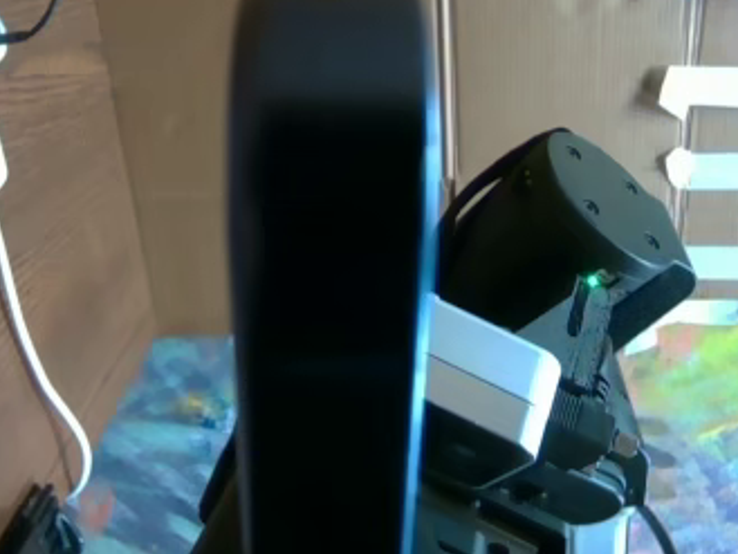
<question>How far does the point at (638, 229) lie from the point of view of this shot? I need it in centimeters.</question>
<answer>24.8 cm, roughly.</answer>
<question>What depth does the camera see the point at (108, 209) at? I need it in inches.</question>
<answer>It's 35.7 in away.</answer>
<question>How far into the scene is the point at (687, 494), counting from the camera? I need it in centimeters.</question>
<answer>Maybe 123.1 cm.</answer>
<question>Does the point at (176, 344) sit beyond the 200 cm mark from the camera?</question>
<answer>no</answer>
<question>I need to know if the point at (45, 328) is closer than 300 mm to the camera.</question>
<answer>no</answer>
